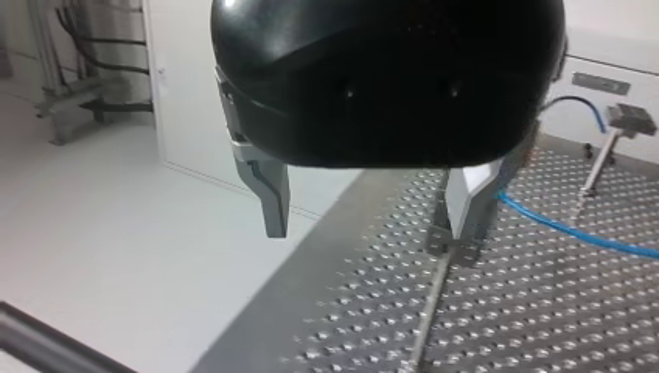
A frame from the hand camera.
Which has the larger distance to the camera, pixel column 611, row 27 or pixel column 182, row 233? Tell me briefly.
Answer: My answer is pixel column 182, row 233.
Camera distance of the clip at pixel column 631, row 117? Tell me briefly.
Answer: It's 0.50 m away.
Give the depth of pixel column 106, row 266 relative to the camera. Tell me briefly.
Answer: Close to 1.37 m.
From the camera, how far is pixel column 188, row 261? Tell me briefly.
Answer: About 1.42 m.
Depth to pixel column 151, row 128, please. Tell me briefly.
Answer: Its depth is about 2.09 m.
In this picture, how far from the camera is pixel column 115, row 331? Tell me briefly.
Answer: 1.19 m or so.
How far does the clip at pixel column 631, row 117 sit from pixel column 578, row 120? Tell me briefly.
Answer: That's roughly 0.68 m.
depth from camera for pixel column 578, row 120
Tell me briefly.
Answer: Depth: 1.12 m.
